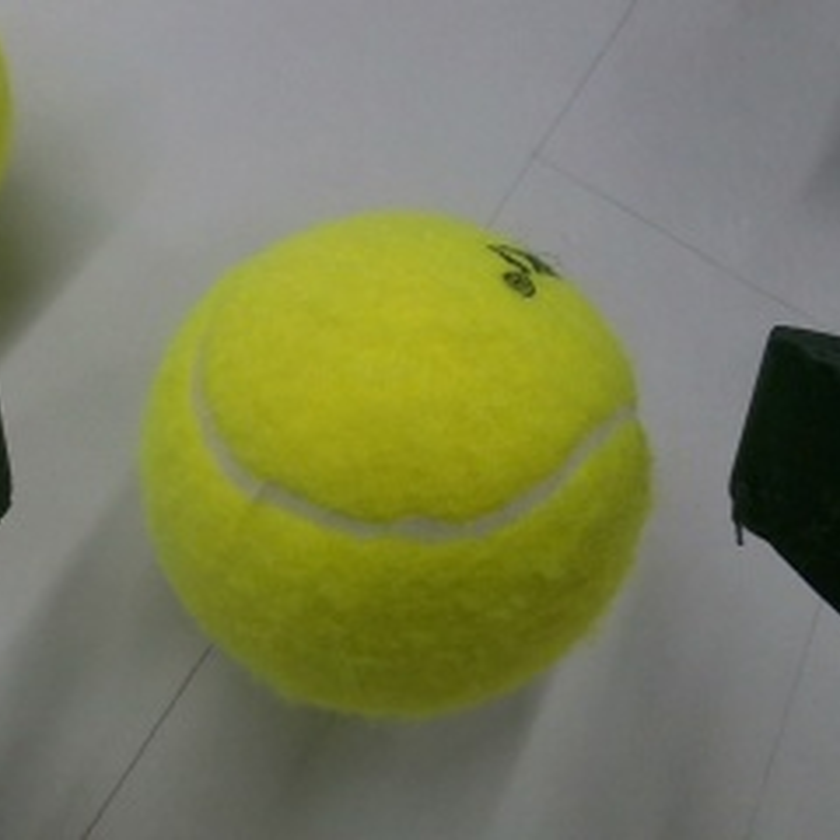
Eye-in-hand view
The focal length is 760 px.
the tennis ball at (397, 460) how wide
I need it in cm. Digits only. 5.7
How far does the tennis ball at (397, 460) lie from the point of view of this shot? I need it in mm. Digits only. 75
